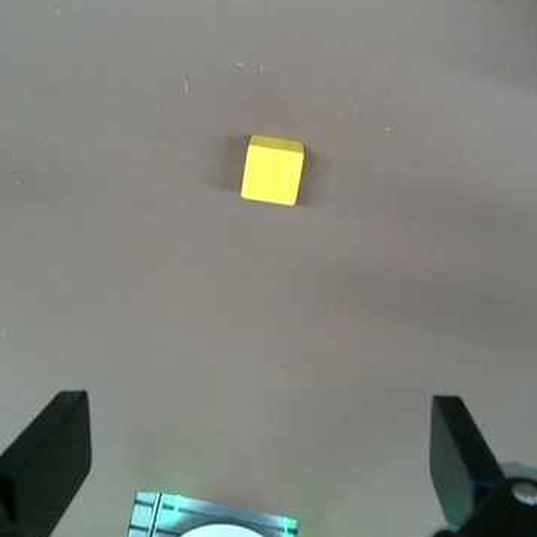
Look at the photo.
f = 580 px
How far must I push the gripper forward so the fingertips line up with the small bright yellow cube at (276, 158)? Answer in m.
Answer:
0.358 metres
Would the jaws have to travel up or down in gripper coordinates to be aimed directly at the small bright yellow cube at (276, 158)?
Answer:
up
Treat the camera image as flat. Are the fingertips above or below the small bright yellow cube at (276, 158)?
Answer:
below
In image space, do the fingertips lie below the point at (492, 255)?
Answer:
yes
